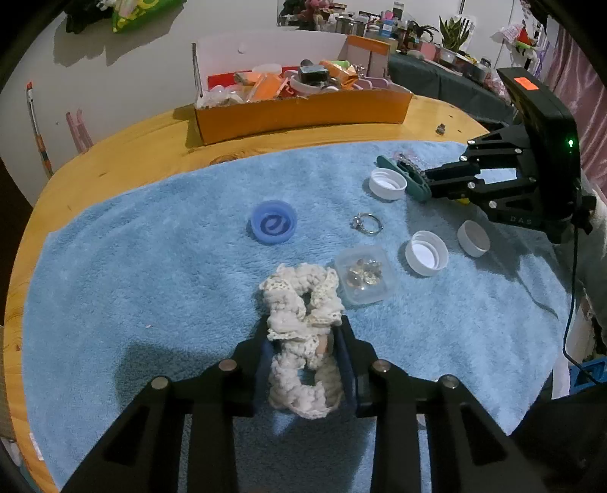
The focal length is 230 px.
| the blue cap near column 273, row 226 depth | 15.9 centimeters. |
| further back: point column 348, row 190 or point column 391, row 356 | Point column 348, row 190. |
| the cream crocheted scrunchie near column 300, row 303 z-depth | 11.4 centimeters. |
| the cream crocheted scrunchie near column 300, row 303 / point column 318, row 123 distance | 23.0 centimeters. |
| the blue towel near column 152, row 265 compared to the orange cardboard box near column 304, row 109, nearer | The blue towel. |
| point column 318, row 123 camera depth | 24.4 centimeters. |
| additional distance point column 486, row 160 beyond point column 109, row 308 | 3.6 centimeters. |
